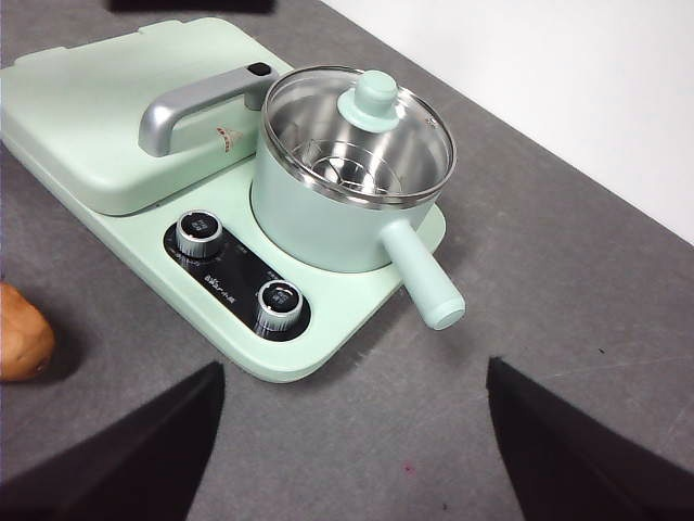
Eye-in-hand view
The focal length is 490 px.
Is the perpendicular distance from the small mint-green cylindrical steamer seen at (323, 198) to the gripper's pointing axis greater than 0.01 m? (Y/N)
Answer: Y
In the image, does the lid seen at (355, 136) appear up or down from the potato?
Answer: up
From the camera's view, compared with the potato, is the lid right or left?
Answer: right
